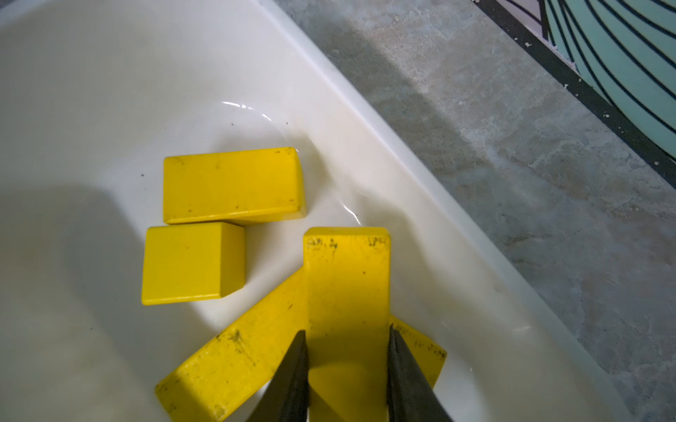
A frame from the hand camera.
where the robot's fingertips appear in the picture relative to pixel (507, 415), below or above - above
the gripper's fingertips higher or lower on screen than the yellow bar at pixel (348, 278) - lower
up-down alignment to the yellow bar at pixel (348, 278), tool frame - 0.032 metres up
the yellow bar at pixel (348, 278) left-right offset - 0.001 metres right
